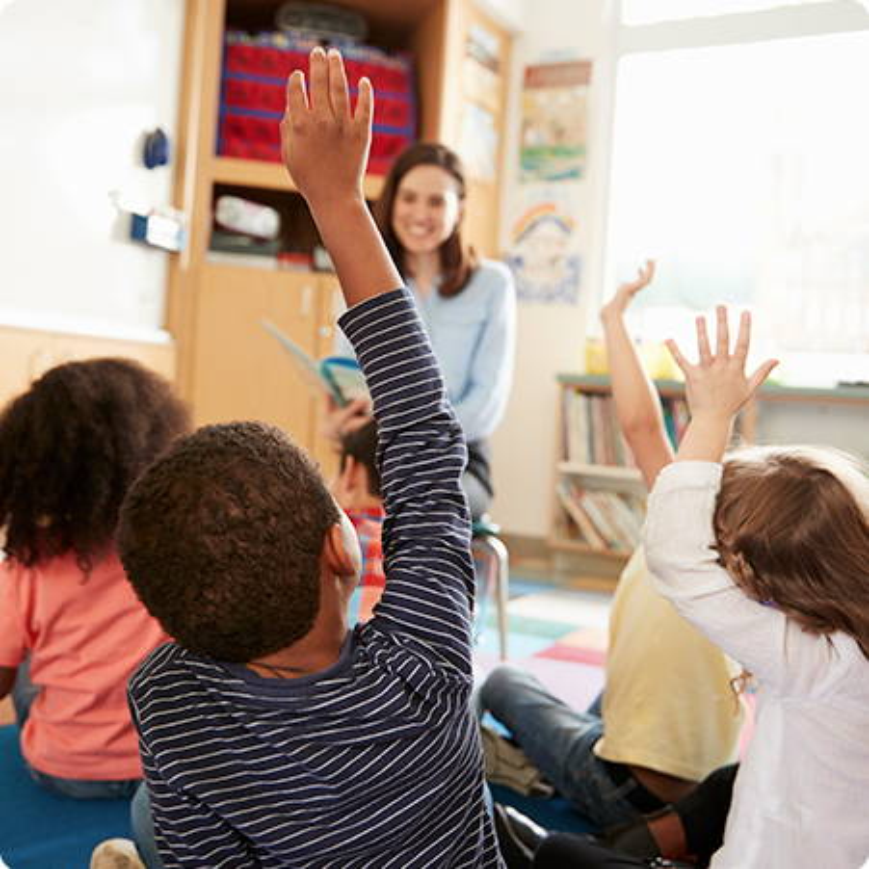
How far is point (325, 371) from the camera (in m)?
2.086
